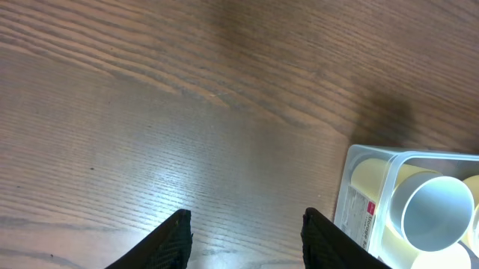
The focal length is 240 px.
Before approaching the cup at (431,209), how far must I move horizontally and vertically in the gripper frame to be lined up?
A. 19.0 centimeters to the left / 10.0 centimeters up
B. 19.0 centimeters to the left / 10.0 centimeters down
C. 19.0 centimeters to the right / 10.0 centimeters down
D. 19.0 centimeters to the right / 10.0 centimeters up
C
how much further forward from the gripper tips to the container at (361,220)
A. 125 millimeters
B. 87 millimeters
A
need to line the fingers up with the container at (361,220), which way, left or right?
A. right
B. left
A
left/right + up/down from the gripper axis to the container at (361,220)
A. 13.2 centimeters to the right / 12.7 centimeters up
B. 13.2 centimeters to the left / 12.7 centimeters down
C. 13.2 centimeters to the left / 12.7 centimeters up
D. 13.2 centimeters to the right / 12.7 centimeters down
D
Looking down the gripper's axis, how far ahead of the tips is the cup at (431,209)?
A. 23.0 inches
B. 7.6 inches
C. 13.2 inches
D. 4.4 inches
D
